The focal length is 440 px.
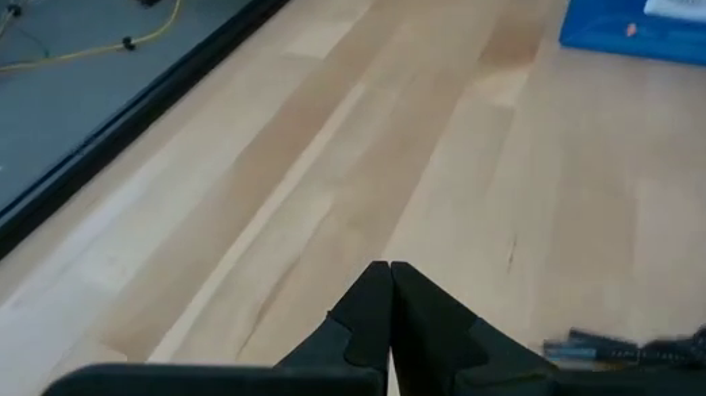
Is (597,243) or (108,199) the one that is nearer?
(597,243)

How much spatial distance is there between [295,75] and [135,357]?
10.89 inches

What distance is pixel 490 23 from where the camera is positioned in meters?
0.450

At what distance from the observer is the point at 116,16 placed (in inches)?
93.22

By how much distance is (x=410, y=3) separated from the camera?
1.614 feet

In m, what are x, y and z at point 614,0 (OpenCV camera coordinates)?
(0.220, -0.166, 0.372)

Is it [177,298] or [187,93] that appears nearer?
[177,298]

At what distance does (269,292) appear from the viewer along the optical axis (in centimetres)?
25.9

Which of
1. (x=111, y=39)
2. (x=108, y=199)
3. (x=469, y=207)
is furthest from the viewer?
(x=111, y=39)

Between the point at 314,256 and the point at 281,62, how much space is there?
0.232 meters

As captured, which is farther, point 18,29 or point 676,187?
point 18,29

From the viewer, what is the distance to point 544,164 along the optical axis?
31.4 centimetres

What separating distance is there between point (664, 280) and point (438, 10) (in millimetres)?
350

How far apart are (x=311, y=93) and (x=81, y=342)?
0.843ft

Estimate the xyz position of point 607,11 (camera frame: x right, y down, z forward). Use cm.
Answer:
(21.8, -16.0, 37.9)

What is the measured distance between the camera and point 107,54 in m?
2.095

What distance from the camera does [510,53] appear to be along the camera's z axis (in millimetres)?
412

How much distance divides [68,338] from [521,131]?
336 mm

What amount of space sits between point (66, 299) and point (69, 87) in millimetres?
2070

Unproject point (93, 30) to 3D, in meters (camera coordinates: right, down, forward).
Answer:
(-1.356, -0.877, 2.277)

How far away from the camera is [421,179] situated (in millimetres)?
312

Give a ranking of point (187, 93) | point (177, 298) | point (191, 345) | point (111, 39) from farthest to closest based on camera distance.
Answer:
1. point (111, 39)
2. point (187, 93)
3. point (177, 298)
4. point (191, 345)

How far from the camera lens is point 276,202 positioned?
0.307 m
